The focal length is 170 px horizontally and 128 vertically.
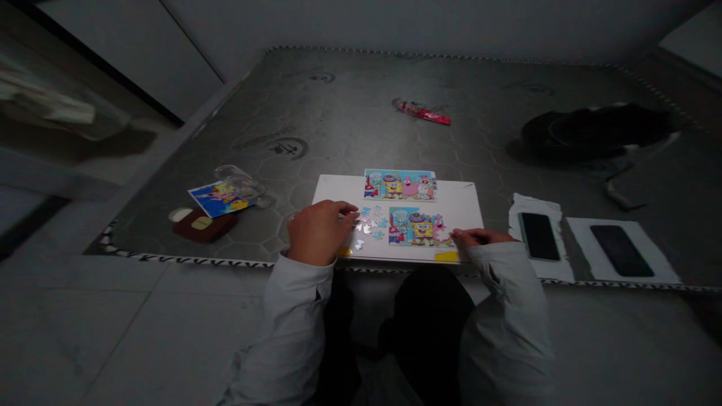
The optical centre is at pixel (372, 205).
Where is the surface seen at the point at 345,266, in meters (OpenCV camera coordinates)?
(-0.064, 0.194, 0.421)

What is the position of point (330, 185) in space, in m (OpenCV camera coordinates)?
(-0.090, -0.056, 0.372)

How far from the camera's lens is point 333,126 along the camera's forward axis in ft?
2.175

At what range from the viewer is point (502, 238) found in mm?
268

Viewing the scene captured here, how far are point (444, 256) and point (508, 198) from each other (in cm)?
37.7

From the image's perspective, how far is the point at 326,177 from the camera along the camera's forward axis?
38.0 centimetres

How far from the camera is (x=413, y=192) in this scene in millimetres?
369

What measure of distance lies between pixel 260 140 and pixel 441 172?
63.4 centimetres

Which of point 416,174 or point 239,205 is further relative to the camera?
point 239,205

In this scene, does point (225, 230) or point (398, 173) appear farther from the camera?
point (225, 230)

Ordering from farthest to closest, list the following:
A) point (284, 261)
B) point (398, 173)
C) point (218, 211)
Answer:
point (218, 211) → point (398, 173) → point (284, 261)

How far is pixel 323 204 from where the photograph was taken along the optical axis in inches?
9.50

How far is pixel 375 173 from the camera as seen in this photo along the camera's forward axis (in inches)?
15.36

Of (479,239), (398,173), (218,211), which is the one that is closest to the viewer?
(479,239)

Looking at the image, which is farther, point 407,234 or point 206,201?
point 206,201

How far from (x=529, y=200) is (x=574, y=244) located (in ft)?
0.591

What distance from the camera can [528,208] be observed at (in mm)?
492

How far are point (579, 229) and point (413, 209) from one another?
0.498 metres

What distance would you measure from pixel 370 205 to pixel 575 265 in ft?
1.820

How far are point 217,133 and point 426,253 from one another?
0.835 meters

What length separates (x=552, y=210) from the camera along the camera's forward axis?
0.487 meters

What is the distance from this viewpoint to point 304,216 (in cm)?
23.3

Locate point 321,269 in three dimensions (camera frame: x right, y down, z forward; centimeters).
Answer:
(-5.8, 9.5, 19.8)
